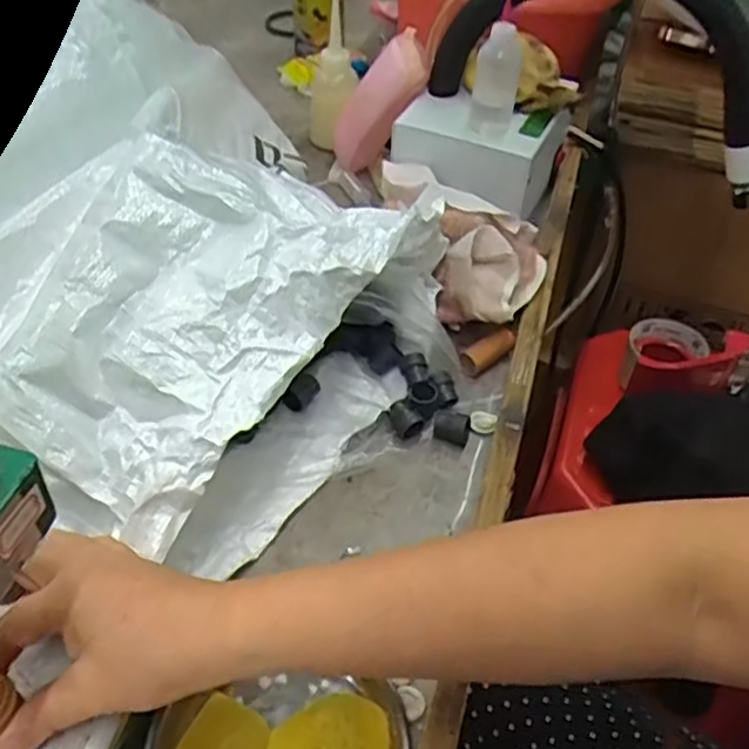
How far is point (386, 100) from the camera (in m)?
0.732
